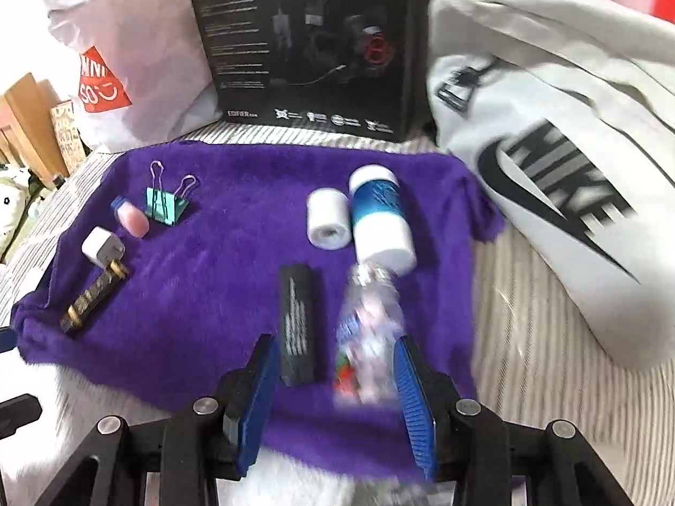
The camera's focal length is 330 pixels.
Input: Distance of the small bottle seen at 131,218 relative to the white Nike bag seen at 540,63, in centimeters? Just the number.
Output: 34.1
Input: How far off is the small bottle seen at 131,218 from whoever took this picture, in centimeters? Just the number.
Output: 23.6
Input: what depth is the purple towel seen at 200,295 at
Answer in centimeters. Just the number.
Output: 22.0
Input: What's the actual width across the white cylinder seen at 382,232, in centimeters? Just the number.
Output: 3.3
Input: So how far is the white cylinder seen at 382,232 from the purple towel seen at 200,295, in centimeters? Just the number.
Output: 13.4
